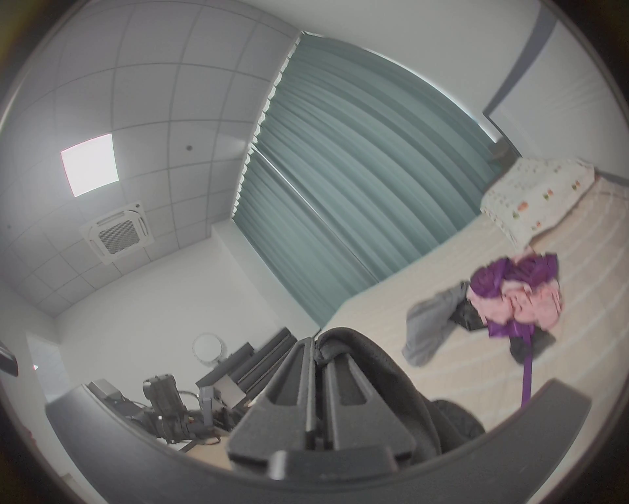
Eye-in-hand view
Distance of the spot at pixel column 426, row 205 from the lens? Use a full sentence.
The z-distance from the camera to the spot at pixel column 426, row 205 is 1.27 m.

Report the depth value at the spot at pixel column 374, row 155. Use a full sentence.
The depth at the spot at pixel column 374, row 155 is 1.35 m.

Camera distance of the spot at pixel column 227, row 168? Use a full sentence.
The spot at pixel column 227, row 168 has a depth from the camera of 2.25 m.

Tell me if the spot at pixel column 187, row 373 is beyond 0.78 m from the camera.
yes

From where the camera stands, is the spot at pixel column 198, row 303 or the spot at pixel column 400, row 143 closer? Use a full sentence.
Looking at the spot at pixel column 198, row 303 and the spot at pixel column 400, row 143, what sits nearer the lens is the spot at pixel column 400, row 143.

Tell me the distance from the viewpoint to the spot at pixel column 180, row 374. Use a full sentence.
Along the camera's viewing axis, the spot at pixel column 180, row 374 is 1.80 m out.

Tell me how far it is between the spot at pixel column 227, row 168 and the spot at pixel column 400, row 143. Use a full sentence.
In the real scene, the spot at pixel column 227, row 168 and the spot at pixel column 400, row 143 are separated by 2.34 m, point to point.

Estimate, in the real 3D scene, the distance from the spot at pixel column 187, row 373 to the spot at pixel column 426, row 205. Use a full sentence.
The distance separating the spot at pixel column 187, row 373 and the spot at pixel column 426, row 205 is roughly 3.71 m.

